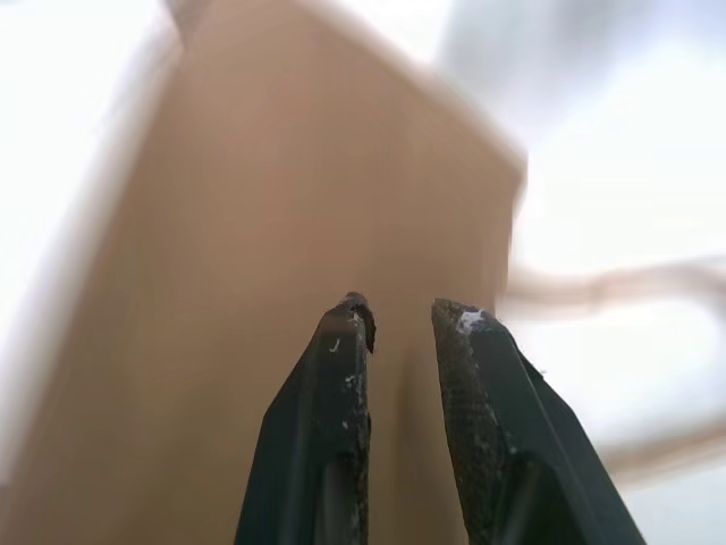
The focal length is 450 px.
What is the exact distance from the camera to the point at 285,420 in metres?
0.065

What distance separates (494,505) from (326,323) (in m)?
0.039

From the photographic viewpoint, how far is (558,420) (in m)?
0.063

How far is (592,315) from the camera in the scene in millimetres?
170

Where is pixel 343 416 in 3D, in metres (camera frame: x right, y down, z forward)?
(-0.003, 0.020, 0.064)

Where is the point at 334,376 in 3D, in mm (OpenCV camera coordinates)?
(-5, 16, 70)

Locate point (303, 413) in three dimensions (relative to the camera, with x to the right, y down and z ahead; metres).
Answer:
(-0.009, 0.020, 0.065)

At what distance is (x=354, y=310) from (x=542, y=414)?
3.9 cm

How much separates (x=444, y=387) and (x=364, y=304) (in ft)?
0.073

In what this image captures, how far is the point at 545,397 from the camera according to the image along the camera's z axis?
65 millimetres

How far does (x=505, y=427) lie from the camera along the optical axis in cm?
6.0

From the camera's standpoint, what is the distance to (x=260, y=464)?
0.061 metres

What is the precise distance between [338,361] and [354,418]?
0.012 meters

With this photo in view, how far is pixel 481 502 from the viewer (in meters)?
0.067

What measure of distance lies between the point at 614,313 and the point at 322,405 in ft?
0.479

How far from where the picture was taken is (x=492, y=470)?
0.062m

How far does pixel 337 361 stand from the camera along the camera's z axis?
0.238 ft
